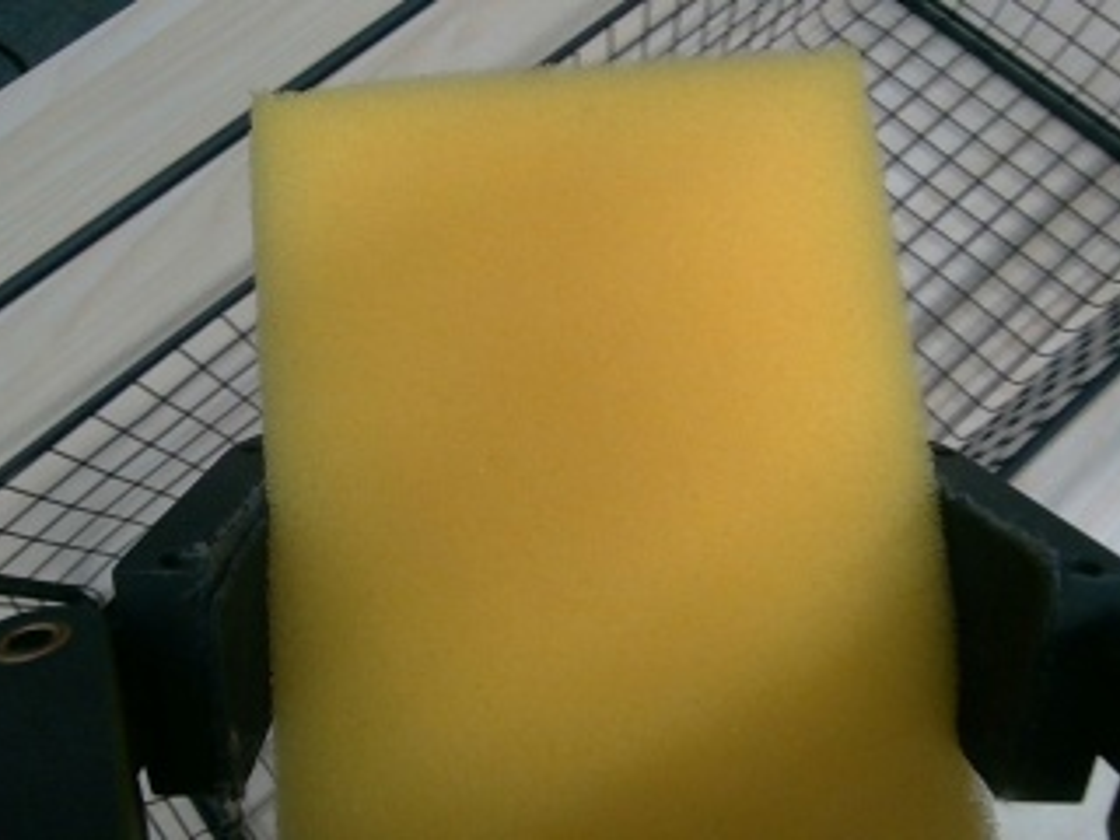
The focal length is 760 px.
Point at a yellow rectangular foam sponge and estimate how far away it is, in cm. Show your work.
Position in the image: (614, 621)
Opposite edges: (272, 470), (923, 445)
Apparent size = √((923 − 272)² + (470 − 445)²) = 651 px
Actual size ≈ 6.3 cm
Distance = focal length × actual size ÷ apparent size = 760 × 6.3 ÷ 651 = 7.4 cm
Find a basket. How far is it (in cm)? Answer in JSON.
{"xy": [1065, 113], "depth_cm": 26.4}
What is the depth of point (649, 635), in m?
0.070
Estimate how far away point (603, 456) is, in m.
0.071
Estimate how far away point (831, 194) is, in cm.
7.5
